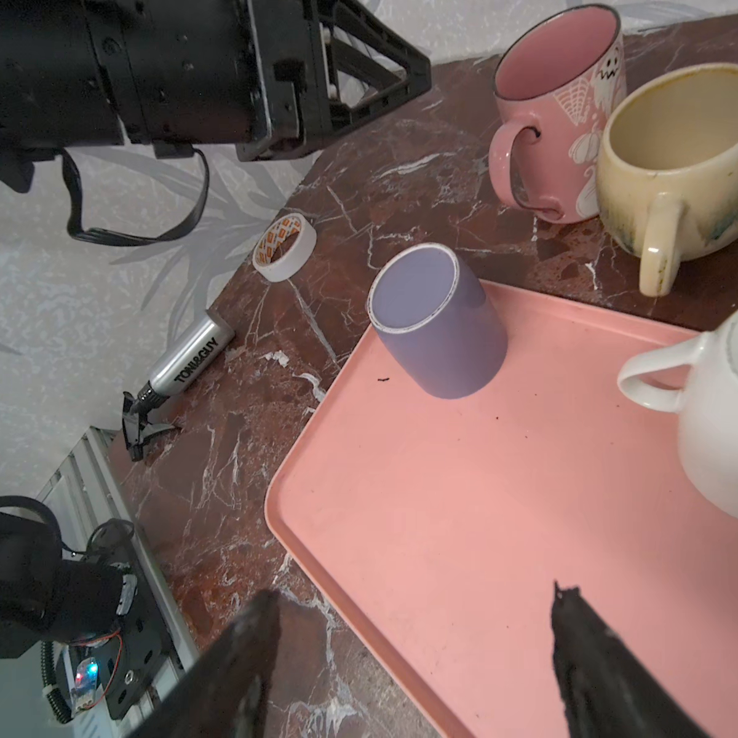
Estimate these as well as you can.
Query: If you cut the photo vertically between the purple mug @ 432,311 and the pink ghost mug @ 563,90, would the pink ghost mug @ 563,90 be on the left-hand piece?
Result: No.
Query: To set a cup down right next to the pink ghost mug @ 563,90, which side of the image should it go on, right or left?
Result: Right.
